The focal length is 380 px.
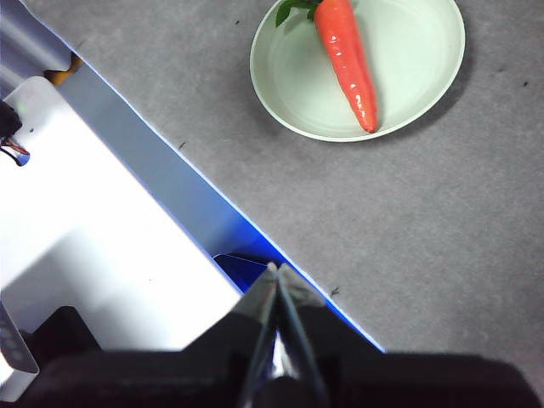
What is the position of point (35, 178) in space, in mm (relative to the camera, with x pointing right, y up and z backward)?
(-279, 27, -441)

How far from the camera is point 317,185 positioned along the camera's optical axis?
0.358 m

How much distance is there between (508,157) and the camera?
324mm

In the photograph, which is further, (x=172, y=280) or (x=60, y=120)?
(x=60, y=120)

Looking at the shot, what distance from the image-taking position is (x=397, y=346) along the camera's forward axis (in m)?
0.302

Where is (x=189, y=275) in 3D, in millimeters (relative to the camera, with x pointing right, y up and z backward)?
(-84, -69, -363)

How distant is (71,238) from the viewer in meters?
0.405

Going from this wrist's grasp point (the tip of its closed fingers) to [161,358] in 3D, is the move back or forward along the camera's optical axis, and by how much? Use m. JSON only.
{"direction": "back", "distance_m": 0.077}

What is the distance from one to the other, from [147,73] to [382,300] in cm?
35.6

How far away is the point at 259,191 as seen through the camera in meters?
0.370

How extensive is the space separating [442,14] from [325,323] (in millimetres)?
364

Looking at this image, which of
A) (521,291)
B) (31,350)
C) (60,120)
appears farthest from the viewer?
(60,120)

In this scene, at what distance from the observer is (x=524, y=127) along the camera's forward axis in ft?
1.075

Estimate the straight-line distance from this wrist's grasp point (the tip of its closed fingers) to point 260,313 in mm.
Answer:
37

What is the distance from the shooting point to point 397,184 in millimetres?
340

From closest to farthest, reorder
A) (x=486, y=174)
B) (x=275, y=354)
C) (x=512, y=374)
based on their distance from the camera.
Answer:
(x=512, y=374) → (x=275, y=354) → (x=486, y=174)

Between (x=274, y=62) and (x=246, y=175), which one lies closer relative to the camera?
(x=246, y=175)

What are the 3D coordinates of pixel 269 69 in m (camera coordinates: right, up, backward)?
(-0.010, 0.141, -0.406)

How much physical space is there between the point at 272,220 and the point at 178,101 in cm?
17.8

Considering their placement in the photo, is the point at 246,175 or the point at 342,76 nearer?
the point at 342,76

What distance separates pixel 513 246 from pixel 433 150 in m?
0.101

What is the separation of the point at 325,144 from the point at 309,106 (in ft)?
0.143

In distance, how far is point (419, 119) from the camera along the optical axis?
35.3 centimetres

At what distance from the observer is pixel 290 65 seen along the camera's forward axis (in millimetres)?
405

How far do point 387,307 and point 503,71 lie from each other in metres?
0.236

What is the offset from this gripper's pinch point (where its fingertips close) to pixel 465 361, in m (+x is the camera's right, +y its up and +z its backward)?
(0.028, 0.002, 0.076)

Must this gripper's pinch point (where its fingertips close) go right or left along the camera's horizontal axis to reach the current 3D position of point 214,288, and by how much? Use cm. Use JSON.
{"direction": "left", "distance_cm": 5.9}
